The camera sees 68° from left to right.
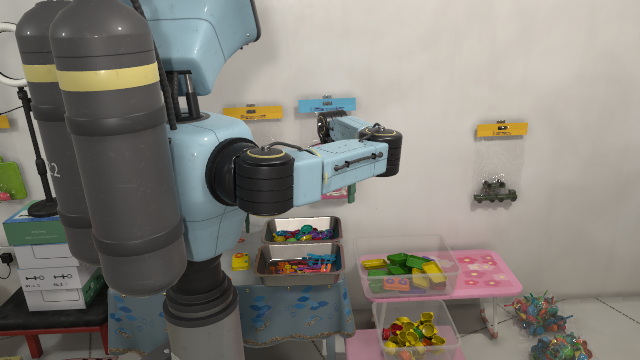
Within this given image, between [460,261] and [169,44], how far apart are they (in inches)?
54.93

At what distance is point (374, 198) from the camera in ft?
6.064

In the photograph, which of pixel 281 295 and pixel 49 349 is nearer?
pixel 281 295

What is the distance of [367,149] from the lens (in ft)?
3.007

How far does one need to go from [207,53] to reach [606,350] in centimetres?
174.5

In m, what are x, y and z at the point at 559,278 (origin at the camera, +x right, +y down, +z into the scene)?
(1.010, 0.415, 1.999)

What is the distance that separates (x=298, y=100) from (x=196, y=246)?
89.1 cm

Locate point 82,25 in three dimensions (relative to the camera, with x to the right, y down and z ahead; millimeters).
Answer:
(-320, -208, 639)

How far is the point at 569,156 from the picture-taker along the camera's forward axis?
1809 mm

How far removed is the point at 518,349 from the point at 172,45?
1.605 meters

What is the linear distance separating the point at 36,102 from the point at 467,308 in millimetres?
1765

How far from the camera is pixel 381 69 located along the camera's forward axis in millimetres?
1676

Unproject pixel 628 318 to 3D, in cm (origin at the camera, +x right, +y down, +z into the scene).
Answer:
(123.7, 55.5, 190.1)

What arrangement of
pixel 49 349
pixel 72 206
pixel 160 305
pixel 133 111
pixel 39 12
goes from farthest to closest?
pixel 49 349 → pixel 160 305 → pixel 72 206 → pixel 39 12 → pixel 133 111

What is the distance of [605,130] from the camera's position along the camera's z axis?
1776mm

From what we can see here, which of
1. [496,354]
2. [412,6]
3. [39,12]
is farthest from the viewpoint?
[496,354]

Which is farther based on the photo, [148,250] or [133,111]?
[148,250]

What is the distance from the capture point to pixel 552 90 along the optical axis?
5.636 feet

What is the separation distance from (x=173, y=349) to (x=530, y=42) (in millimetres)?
1491

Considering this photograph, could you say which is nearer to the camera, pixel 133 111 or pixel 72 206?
pixel 133 111

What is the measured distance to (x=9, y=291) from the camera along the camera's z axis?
1.951 meters

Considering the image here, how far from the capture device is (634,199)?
187.9cm

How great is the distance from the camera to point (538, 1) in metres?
1.610
